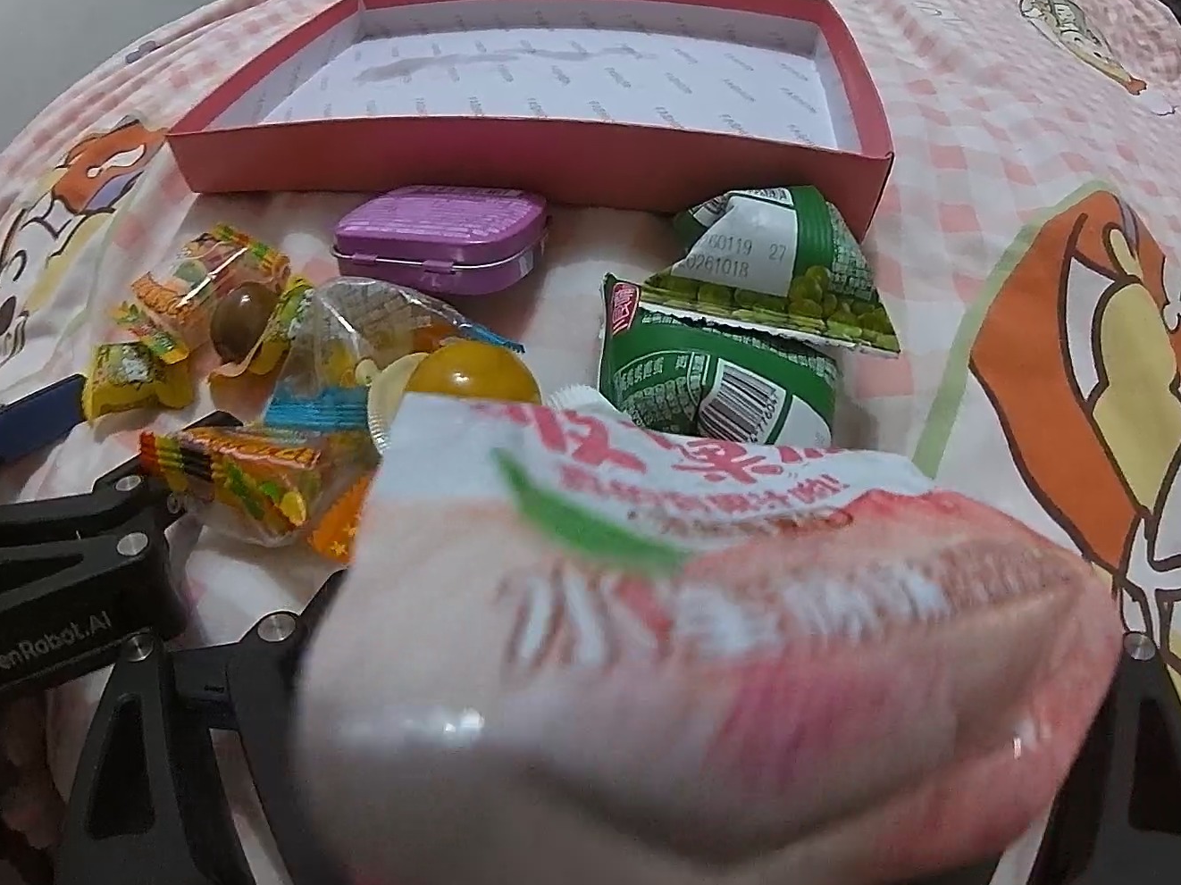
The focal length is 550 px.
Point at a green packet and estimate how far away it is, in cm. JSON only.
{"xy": [683, 377], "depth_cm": 10.2}
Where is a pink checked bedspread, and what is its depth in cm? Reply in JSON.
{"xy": [1076, 175], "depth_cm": 16.8}
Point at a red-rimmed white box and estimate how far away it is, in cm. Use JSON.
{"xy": [624, 90], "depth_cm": 21.3}
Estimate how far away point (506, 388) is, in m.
0.097
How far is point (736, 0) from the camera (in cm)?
24.4
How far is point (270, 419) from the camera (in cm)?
11.2
